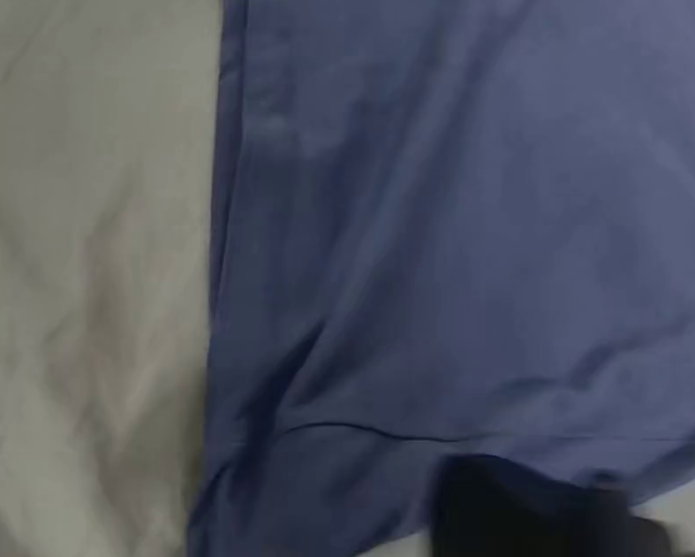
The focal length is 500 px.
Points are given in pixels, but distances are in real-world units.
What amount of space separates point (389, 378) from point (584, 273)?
3.68 inches

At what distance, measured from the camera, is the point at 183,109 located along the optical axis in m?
0.17

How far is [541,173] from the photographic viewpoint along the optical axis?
0.651 ft

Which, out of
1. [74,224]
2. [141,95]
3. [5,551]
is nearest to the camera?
[5,551]

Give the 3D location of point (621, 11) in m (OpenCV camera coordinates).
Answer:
(0.186, -0.157, 0.266)

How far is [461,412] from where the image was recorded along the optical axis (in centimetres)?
16.0

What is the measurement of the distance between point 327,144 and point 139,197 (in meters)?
0.07

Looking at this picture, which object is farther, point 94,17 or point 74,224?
point 94,17

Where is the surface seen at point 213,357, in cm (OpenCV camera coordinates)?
(-3.8, 2.3, 14.1)

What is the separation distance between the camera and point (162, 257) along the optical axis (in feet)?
0.48

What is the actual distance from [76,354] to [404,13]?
196mm

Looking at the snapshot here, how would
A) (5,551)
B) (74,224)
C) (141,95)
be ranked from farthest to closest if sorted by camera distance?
(141,95), (74,224), (5,551)

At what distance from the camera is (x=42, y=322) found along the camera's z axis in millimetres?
129

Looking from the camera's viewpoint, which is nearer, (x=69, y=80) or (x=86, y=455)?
(x=86, y=455)

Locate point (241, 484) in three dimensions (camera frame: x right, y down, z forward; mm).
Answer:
(-27, 59, 134)

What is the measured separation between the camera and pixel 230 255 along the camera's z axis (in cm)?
15.2

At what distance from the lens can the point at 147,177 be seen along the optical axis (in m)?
0.15

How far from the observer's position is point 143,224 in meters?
0.15

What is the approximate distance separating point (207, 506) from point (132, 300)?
6.5cm

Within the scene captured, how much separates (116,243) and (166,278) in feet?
0.07

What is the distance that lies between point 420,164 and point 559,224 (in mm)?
62

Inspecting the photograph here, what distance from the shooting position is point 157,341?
0.453 ft

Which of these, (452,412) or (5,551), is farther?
(452,412)
